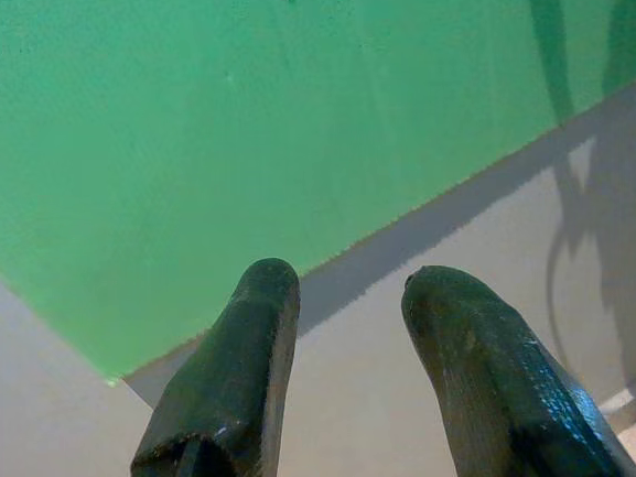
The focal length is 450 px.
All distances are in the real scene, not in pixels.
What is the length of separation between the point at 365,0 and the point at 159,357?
8.83 inches

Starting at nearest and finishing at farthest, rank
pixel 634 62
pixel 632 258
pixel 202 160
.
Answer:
pixel 202 160, pixel 634 62, pixel 632 258

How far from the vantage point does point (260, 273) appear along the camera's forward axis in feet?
0.30

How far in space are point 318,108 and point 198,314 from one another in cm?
13.4

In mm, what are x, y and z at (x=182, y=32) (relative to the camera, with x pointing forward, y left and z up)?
(194, 58, 88)

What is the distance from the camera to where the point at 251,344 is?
6.6 centimetres

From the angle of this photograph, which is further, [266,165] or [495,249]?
[495,249]

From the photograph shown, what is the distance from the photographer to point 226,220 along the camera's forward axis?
240 millimetres

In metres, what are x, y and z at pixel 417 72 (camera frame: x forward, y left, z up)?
(0.251, -0.055, 0.093)

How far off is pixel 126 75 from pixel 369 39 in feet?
0.39

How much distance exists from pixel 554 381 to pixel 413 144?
22.8 cm

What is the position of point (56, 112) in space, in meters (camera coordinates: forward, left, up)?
(0.187, 0.108, 0.052)

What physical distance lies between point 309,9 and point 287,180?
0.08 m

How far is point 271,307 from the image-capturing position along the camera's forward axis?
0.08 metres

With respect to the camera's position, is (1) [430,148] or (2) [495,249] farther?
(2) [495,249]

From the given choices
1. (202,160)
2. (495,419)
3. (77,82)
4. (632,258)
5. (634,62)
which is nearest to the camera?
(495,419)

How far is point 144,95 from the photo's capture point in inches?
7.79

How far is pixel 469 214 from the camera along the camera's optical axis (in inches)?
13.39

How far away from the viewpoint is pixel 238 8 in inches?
7.85

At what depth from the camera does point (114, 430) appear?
0.934ft

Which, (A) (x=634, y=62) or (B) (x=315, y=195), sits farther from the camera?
(A) (x=634, y=62)

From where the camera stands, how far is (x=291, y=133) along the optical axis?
0.23 metres

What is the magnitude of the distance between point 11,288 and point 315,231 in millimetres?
157
